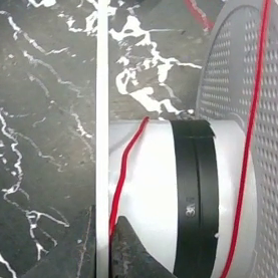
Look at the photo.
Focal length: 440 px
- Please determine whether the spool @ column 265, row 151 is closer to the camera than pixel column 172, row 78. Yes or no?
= yes
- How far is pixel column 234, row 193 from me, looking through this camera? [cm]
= 17.6
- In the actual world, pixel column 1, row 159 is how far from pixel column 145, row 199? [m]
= 0.257
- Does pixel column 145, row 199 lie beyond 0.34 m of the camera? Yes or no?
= no
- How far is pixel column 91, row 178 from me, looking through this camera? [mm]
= 392
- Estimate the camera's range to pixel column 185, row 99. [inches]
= 16.0
